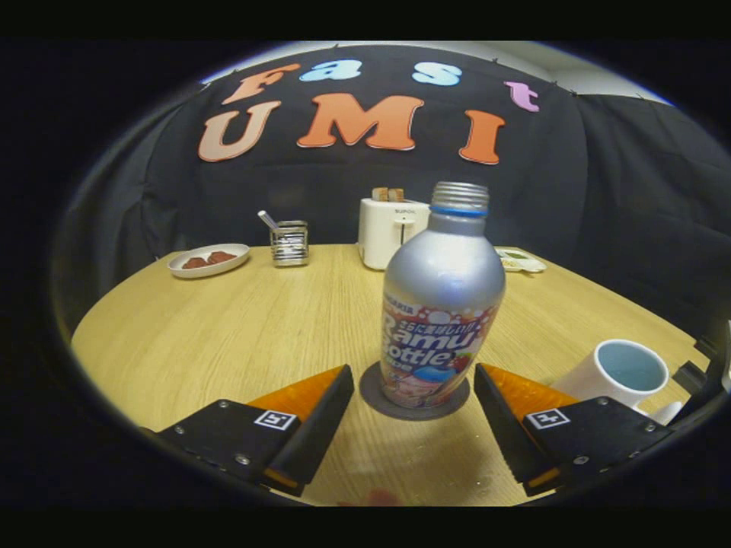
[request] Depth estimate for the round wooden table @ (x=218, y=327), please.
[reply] 27.3cm
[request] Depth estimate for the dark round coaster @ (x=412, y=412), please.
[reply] 15.8cm
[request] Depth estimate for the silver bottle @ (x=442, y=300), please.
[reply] 10.6cm
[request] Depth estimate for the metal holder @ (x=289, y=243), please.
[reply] 47.6cm
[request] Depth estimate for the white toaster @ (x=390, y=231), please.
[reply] 43.1cm
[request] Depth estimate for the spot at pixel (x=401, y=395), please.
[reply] 15.4cm
